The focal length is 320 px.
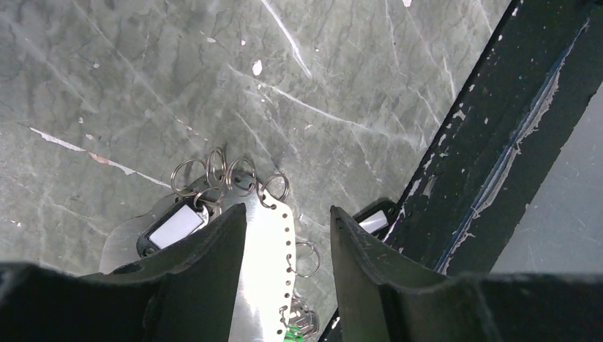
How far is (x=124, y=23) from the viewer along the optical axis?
0.158 m

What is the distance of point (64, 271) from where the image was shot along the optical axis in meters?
0.174

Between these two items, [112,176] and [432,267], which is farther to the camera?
[432,267]

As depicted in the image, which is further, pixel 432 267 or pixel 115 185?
pixel 432 267

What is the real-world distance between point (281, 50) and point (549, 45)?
0.694 ft

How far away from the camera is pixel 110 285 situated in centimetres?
4.3

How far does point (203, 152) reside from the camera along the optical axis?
0.602 feet

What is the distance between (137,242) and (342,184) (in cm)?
13.2

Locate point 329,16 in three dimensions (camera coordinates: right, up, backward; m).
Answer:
(0.017, 0.092, -0.188)

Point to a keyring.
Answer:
(174, 225)

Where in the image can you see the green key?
(296, 339)

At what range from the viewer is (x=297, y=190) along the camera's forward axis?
8.15 inches

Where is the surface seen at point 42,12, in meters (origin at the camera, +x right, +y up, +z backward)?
(-0.121, 0.074, -0.147)

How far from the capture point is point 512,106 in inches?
9.61

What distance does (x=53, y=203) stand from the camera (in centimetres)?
16.6

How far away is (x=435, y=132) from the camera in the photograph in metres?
0.230

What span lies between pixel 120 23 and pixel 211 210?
11.0cm

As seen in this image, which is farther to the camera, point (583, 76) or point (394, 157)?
point (583, 76)

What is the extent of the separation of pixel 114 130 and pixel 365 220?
0.165m
